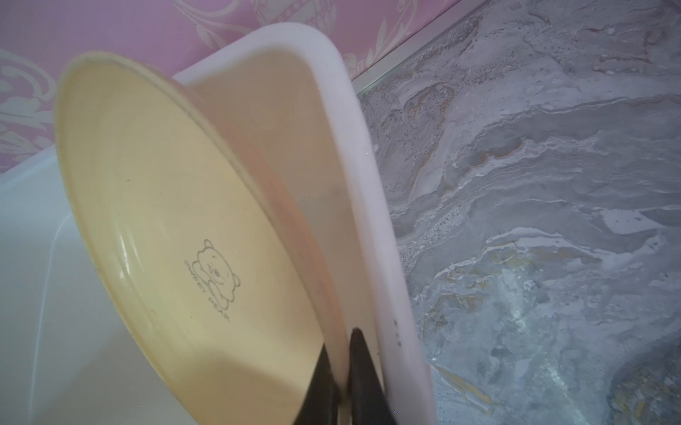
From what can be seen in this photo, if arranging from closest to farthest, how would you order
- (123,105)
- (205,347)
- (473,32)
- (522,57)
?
(123,105) → (205,347) → (522,57) → (473,32)

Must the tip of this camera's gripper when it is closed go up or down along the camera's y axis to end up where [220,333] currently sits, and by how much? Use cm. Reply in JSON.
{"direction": "down", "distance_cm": 2.4}

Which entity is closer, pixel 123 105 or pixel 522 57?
pixel 123 105

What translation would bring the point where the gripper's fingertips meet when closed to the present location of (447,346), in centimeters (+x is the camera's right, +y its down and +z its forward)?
(10.0, 7.0, 12.8)

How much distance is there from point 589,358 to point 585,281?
56 mm

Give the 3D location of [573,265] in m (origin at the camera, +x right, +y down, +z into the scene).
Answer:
(0.200, 0.045, 0.205)

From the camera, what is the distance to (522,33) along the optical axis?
0.25 m

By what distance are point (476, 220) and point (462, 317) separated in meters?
0.09

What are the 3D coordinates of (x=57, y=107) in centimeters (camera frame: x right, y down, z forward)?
(-12.2, -4.1, 10.3)

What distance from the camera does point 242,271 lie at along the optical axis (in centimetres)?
12.5

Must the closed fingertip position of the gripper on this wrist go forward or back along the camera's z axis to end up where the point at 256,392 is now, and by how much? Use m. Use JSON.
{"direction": "forward", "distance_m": 0.051}

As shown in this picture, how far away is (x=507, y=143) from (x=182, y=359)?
1.072 ft

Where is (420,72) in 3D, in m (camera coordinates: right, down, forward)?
(0.095, -0.151, 0.283)

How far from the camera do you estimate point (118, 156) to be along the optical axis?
0.412ft

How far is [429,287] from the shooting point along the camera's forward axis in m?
0.24

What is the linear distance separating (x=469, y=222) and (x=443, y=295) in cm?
7.1

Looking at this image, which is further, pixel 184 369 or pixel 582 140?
pixel 582 140

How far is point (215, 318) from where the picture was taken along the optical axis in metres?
0.15

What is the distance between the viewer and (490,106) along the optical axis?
9.86 inches

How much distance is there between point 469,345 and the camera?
218 millimetres

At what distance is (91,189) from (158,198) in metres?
0.04

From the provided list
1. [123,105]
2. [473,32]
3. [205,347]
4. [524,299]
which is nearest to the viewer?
[123,105]

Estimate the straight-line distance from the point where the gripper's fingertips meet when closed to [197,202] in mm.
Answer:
95

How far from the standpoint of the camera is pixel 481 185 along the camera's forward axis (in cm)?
23.9

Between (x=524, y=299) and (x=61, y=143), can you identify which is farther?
(x=524, y=299)

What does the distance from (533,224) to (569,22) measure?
0.20 metres

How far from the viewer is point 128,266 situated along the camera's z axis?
0.16 metres
